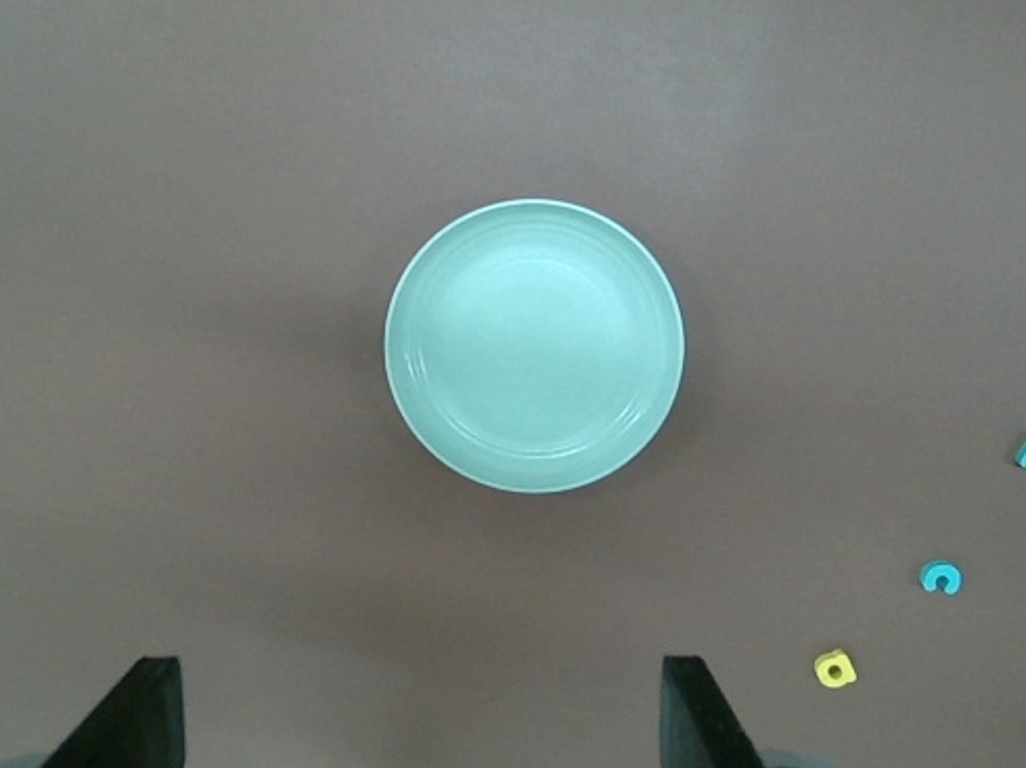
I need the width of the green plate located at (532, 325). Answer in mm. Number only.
196

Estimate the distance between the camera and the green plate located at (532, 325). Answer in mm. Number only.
549

